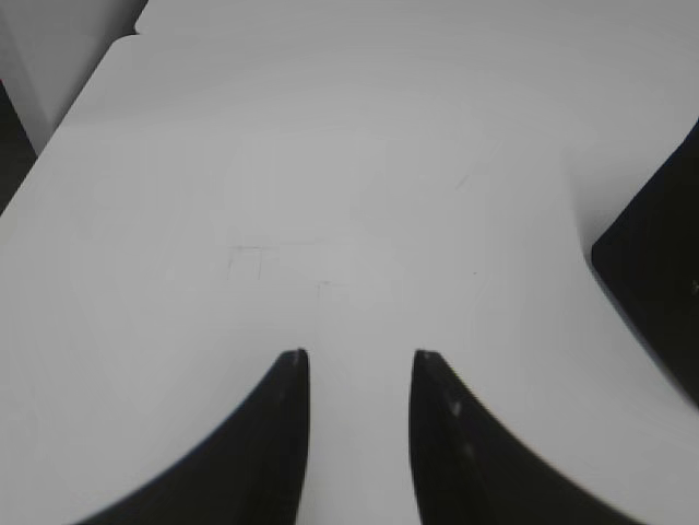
In the photo, the bag near [655, 284] is found to the right of the gripper.
Along the gripper's pointing direction, the bag near [655, 284] lies ahead of the fingertips by 20.6 cm.
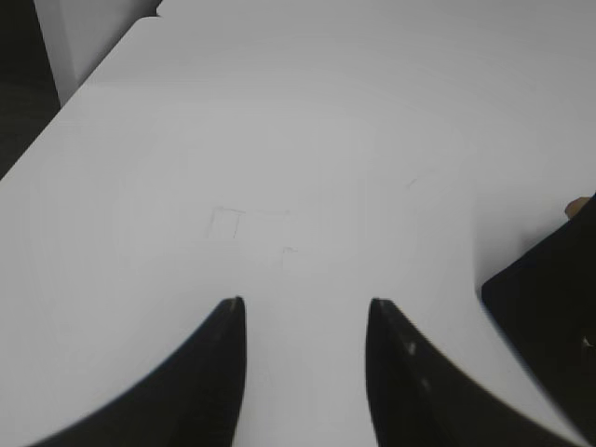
In the photo, the black bag near [550, 298] is found to the right of the gripper.
Along the gripper's pointing direction, the black bag near [550, 298] lies ahead of the fingertips by 18.5 cm.
